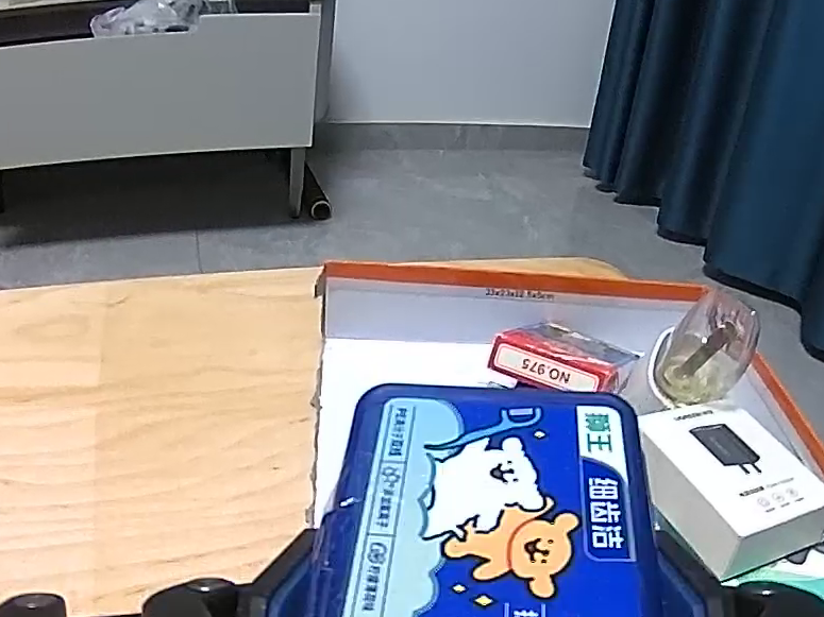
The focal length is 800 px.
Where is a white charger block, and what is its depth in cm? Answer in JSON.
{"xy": [729, 487], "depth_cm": 29.8}
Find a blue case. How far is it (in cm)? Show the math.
Location: (487, 569)
Edge pixels: (314, 588), (658, 586)
Apparent span = √((658 - 314)² + (588 - 586)²) = 344 px
Physical span ≈ 5.2 cm
Distance from the camera = focal length · physical span / apparent span = 800 · 5.2 / 344 = 12.1 cm
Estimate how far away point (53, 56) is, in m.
1.033
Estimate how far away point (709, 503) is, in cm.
29.2
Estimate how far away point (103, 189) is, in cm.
147.6
